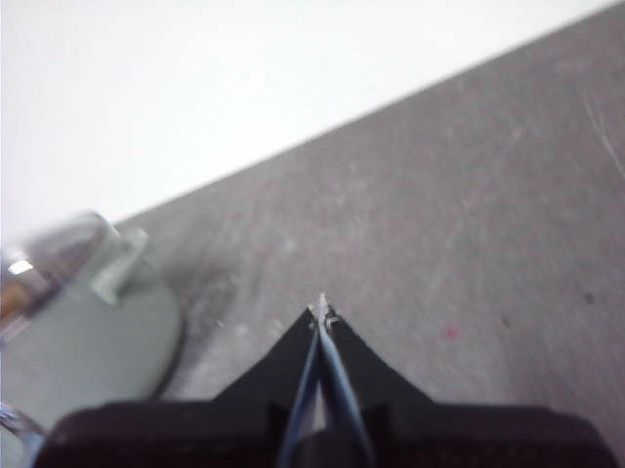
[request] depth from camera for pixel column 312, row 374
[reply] 10.7 cm
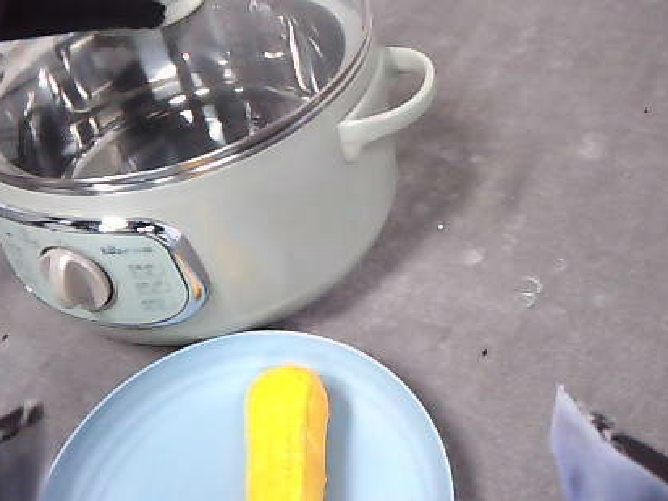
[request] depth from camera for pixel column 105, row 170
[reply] 47.7 cm
